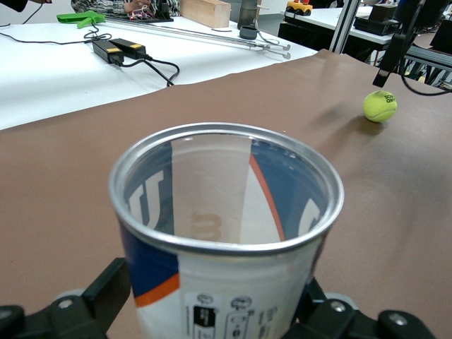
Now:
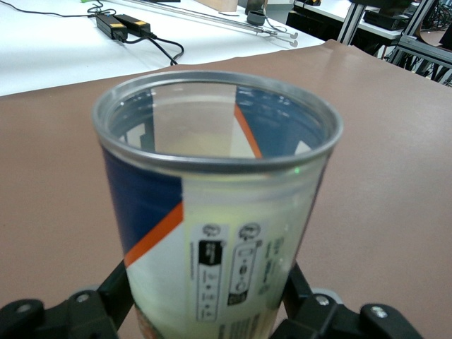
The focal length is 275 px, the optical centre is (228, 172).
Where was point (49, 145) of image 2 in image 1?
[52, 176]
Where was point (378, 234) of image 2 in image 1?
[381, 247]
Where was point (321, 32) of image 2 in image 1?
[313, 41]
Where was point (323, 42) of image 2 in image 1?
[315, 52]
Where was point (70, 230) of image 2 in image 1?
[77, 263]
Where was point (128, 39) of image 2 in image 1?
[124, 62]
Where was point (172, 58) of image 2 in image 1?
[168, 79]
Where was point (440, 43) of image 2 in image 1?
[431, 45]
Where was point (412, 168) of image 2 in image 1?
[412, 176]
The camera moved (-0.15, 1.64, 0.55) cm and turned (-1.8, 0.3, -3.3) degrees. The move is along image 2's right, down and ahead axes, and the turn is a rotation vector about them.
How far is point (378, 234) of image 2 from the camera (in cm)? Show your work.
Same point in image 1: (381, 247)
Lens distortion: small
Without the rotation = (381, 247) rotated by (1.8, -0.3, 3.3) degrees = (374, 246)
Shift in y = 246 - 234 = 12 px
Pixels from centre = 246 - 172 = 74 px
Depth = (focal length * move down - pixels from centre * move ahead) / shift = (275 * 1.64 - 74 * 0.55) / 12 = (451 - 40.7) / 12 = 410.3 / 12 = 34.2 cm
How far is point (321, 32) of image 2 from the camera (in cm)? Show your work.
Same point in image 1: (313, 41)
Lens distortion: small
Without the rotation = (313, 41) rotated by (1.8, -0.3, 3.3) degrees = (320, 36)
Shift in y = 36 - 32 = 4 px, too small to triangulate
Depth by eye ~ 163.2 cm
